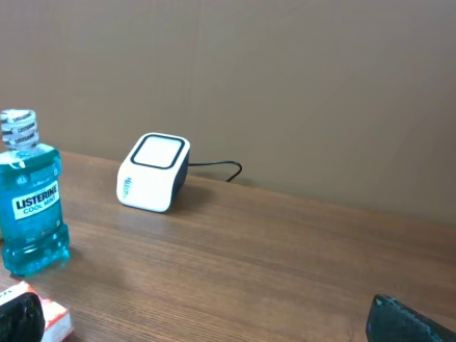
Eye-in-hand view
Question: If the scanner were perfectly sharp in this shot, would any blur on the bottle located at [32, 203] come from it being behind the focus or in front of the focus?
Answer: in front of the focus

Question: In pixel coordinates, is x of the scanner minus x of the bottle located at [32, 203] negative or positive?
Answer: positive

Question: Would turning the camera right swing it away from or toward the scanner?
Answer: away from

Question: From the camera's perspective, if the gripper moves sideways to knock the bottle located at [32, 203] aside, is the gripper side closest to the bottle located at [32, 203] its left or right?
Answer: left

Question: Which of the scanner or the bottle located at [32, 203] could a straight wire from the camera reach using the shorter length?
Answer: the bottle

